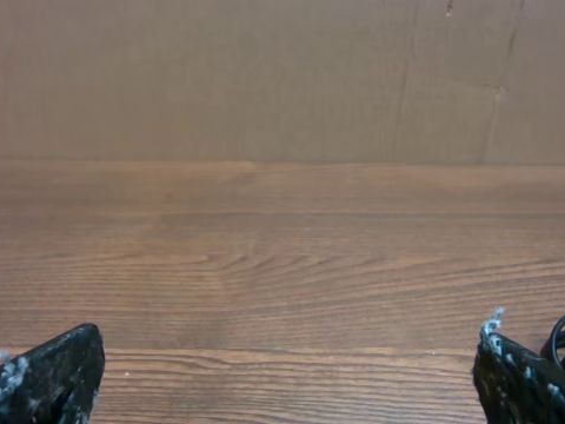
As far as I can tell, the spot at (358, 253) is 16.0 inches from the camera.
As far as I can tell, the spot at (4, 147) is 25.0 inches from the camera.
As far as I can tell, the spot at (212, 263) is 15.6 inches from the camera.
As far as I can tell, the spot at (195, 97) is 22.9 inches from the camera.
